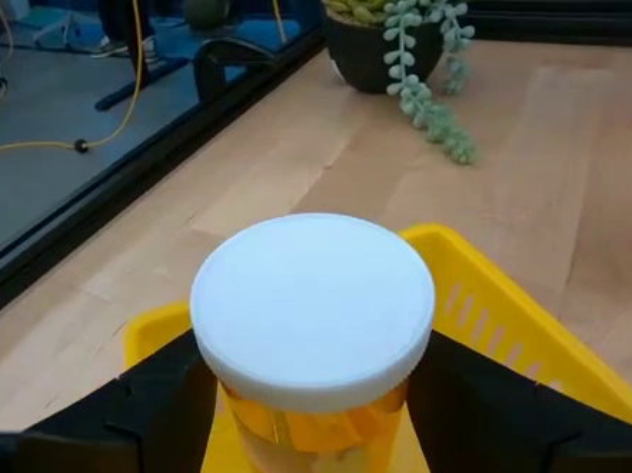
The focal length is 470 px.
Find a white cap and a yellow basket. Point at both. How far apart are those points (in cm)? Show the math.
White cap: pixel (313, 297), depth ≈ 8.2 cm
Yellow basket: pixel (492, 316), depth ≈ 14.4 cm
Gap in the image plane ≈ 6.5 cm
Depth gap = 14.4 - 8.2 = 6.2 cm
Total distance = √(gap in the image plane² + depth gap²) = √(6.5² + 6.2²) = 9.0 cm
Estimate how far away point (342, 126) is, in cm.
33.8
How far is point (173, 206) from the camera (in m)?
0.289
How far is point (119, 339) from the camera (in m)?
0.214
